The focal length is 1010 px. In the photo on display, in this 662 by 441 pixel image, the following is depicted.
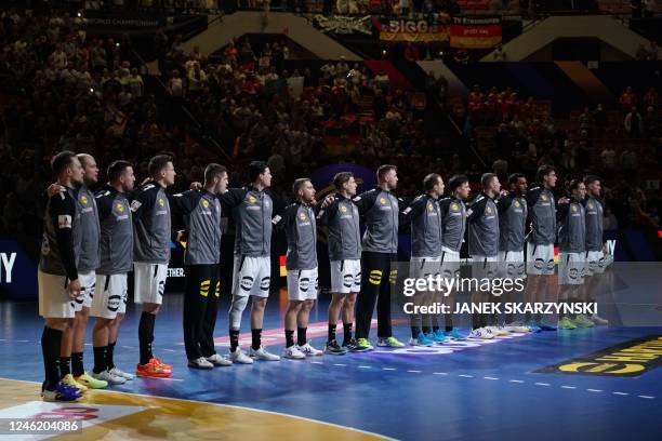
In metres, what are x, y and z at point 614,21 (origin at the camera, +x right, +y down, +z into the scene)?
(8.92, -6.27, 31.80)

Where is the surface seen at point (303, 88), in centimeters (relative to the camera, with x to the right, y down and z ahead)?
(-77, -370, 2828)

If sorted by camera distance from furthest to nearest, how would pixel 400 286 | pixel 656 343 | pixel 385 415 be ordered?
pixel 400 286, pixel 656 343, pixel 385 415

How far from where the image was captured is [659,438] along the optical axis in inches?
325

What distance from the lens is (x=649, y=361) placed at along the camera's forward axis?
1209 centimetres

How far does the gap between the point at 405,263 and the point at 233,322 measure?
9.87 m

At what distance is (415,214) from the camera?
13.9 meters

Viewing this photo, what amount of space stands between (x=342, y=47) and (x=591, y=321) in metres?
17.3

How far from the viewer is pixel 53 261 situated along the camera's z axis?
31.6 feet

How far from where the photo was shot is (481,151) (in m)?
28.2

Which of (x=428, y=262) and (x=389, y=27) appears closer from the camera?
(x=428, y=262)

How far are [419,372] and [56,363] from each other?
4076 mm

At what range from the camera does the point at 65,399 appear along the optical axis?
9.68 meters

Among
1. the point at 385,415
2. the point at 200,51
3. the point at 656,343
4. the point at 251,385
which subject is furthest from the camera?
the point at 200,51

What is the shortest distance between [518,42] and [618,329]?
18.0 m

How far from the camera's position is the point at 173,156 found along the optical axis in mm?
22906

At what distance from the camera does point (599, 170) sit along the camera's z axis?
27.7m

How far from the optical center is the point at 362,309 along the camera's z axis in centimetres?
1346

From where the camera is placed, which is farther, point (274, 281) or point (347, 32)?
point (347, 32)

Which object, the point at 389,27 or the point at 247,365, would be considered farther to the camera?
the point at 389,27

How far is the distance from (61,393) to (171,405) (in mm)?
1062

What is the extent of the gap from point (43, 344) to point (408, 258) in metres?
13.6

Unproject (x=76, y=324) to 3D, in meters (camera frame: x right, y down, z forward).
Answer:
(-2.57, 1.05, 10.22)
